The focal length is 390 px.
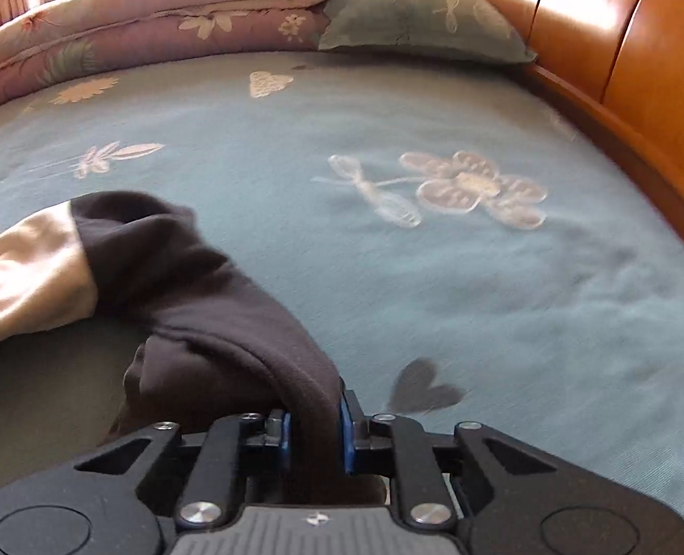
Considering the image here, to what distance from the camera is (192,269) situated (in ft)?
0.585

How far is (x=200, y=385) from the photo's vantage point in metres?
0.125

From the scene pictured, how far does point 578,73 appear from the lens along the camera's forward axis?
55.1 cm

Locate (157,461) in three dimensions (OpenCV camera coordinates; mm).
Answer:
(-37, 37, 66)

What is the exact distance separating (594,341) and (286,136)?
1.206 feet

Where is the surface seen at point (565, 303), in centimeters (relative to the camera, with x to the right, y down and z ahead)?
(17.6, 1.7, 27.0)

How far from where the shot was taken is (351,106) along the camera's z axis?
0.499 metres

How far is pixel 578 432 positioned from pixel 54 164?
1.944ft

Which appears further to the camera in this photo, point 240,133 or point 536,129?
point 536,129

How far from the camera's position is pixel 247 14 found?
0.697 m

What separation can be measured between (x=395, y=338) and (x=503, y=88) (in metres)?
0.663

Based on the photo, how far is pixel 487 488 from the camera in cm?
6.1

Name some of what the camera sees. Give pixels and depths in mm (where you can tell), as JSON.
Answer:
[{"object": "curved orange wooden headboard", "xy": [645, 66]}, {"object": "grey-green pillow", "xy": [415, 13], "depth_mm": 622}, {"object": "folded pink floral quilt", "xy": [132, 19], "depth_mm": 642}]

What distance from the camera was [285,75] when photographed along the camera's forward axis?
59.0 centimetres

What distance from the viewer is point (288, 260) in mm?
279

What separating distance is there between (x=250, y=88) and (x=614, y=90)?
595 mm

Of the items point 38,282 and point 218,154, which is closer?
point 38,282

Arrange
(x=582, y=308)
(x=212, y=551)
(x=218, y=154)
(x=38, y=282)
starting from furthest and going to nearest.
(x=218, y=154) → (x=582, y=308) → (x=38, y=282) → (x=212, y=551)
